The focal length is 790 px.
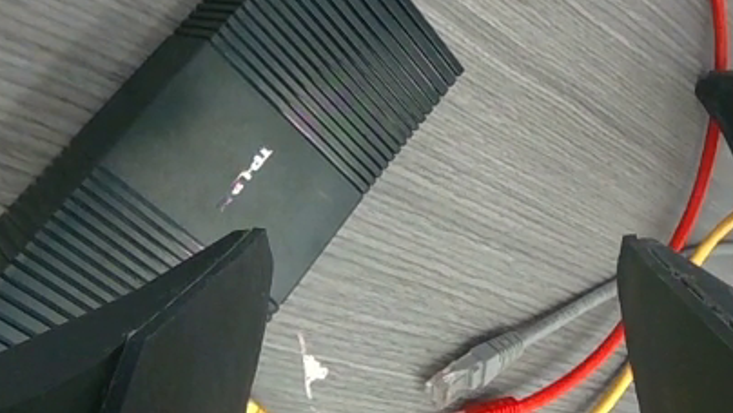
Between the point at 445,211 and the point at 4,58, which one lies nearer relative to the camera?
the point at 4,58

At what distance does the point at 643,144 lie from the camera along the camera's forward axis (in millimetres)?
336

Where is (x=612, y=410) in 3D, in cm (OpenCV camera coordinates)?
(11.7, 9.6, 36.6)

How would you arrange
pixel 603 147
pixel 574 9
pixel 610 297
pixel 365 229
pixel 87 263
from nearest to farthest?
pixel 87 263, pixel 365 229, pixel 574 9, pixel 603 147, pixel 610 297

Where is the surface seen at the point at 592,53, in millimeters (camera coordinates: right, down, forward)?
(92, -62, 306)

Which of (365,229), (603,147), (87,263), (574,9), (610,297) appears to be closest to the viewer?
(87,263)

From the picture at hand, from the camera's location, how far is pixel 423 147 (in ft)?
0.884

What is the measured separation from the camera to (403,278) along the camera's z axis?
27.8 cm

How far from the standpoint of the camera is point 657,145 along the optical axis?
1.121 feet

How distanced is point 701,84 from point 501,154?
0.402ft

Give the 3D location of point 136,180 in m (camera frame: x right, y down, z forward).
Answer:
(-0.053, -0.007, 0.191)

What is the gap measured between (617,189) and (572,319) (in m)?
0.060

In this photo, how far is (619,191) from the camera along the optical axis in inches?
13.16

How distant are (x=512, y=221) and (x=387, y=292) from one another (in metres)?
0.060

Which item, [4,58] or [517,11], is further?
[517,11]

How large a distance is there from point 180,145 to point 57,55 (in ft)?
0.129

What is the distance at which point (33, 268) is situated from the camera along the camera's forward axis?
18.4cm

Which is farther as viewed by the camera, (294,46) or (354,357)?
(354,357)

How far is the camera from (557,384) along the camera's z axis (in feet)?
1.065

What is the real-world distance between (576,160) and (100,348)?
0.253 metres

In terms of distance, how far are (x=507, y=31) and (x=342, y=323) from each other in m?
0.118

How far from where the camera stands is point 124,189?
0.625 feet

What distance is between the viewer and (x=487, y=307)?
0.997 ft
